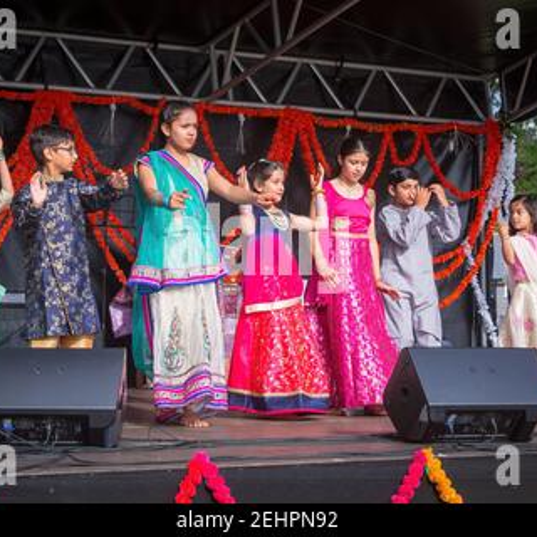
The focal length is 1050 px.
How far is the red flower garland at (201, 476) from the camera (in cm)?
336.5
